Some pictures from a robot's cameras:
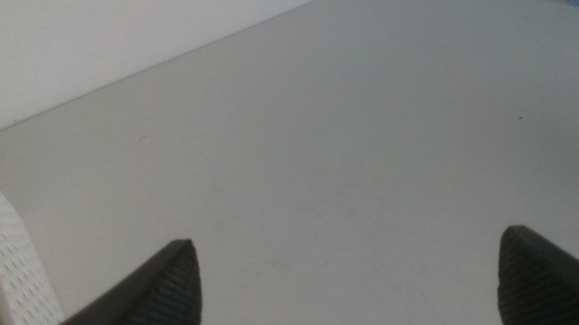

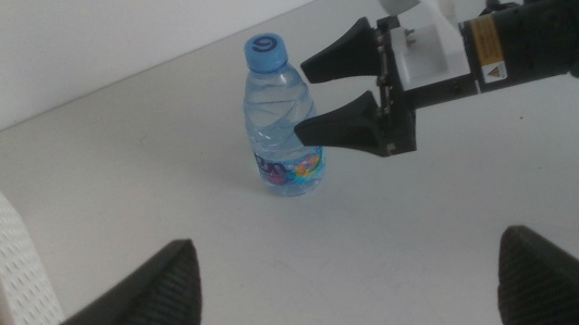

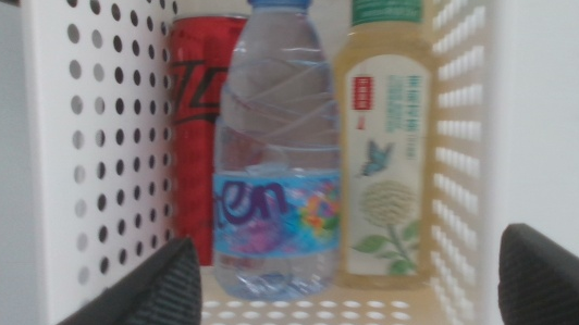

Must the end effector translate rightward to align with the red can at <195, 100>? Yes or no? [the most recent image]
no
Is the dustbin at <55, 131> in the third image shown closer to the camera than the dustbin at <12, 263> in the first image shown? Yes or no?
yes
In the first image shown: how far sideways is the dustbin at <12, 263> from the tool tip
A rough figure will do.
left by 25 centimetres
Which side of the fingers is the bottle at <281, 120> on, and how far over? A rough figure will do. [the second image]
left by 5 centimetres
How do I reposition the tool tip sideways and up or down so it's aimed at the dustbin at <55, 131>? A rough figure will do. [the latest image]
left by 12 centimetres; up by 0 centimetres
